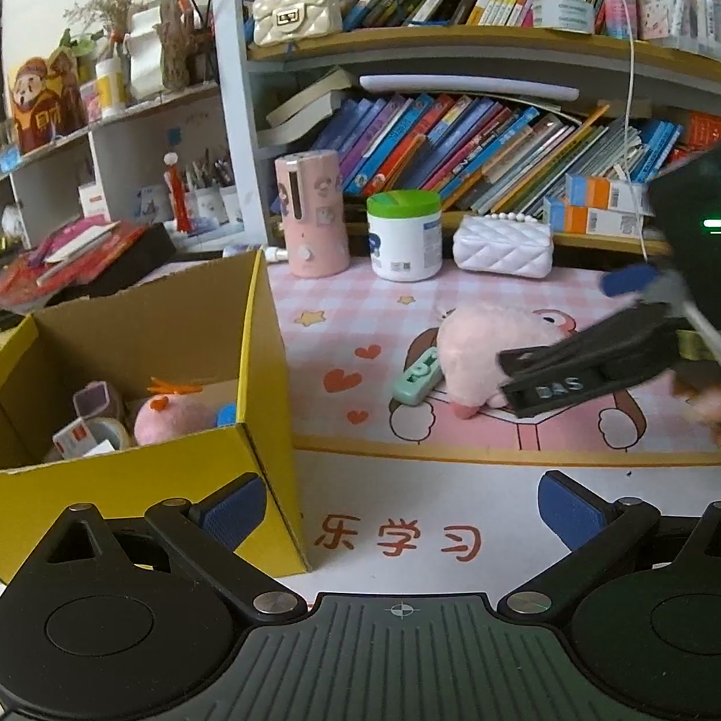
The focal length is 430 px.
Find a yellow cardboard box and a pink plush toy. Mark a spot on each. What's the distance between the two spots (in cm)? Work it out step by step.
Yellow cardboard box: pixel (113, 505), depth ~ 16.1 cm
Pink plush toy: pixel (478, 349), depth ~ 30.6 cm
Gap in the image plane ~ 20.4 cm
Depth gap = 30.6 - 16.1 = 14.5 cm
Total distance = sqrt(gap in the image plane**2 + depth gap**2) = sqrt(20.4**2 + 14.5**2) = 25.0 cm
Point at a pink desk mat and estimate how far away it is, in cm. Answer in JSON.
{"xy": [356, 297], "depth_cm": 50.9}
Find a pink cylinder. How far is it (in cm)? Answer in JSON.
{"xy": [313, 215], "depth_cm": 51.4}
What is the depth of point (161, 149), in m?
0.828
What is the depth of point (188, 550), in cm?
7.1
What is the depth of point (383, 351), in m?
0.411
